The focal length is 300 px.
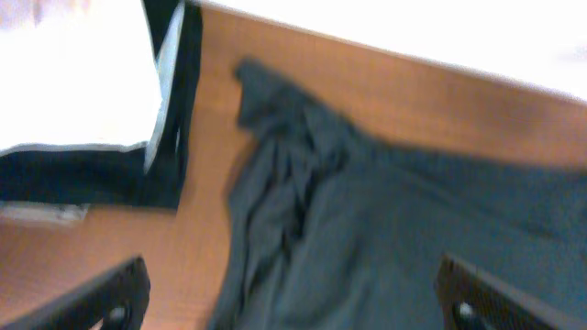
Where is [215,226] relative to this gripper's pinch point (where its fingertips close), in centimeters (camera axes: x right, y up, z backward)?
(-9.9, -4.3, -27.8)

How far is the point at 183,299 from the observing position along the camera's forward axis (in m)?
0.356

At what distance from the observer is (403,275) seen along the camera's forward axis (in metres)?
0.399

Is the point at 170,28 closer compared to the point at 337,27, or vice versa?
the point at 170,28

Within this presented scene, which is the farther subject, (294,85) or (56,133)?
(294,85)

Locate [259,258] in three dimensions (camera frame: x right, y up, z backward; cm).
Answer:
(-4.5, -11.7, -37.5)

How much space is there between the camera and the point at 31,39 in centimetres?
28.4

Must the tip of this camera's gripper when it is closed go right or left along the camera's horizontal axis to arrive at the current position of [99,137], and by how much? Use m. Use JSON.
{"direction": "left", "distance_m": 0.200}

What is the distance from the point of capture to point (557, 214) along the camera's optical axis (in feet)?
1.465

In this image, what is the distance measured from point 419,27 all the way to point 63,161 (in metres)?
0.440

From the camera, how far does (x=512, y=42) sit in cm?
37.1

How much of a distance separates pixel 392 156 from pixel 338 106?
0.337 feet

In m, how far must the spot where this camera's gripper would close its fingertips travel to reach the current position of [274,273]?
0.299

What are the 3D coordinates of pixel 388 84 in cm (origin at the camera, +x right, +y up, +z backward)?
(13.7, 11.9, -43.5)

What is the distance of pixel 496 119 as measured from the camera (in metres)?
0.454

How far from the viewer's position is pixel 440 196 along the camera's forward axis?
423 millimetres

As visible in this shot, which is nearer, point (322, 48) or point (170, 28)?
point (170, 28)

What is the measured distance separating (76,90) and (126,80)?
46mm

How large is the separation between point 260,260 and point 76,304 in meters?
0.323

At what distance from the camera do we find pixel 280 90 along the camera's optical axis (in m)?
0.410

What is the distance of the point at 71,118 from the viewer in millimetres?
295

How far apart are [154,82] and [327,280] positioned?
0.323 m

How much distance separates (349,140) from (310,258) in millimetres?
168

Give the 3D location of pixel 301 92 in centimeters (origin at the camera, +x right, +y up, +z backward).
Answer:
(0.9, 10.2, -41.4)

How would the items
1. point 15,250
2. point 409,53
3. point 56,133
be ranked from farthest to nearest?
point 409,53 > point 15,250 > point 56,133

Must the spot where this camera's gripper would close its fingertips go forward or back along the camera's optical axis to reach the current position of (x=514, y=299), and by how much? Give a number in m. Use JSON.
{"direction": "back", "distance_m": 0.031}

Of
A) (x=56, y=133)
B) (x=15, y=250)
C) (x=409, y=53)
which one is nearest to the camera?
(x=56, y=133)
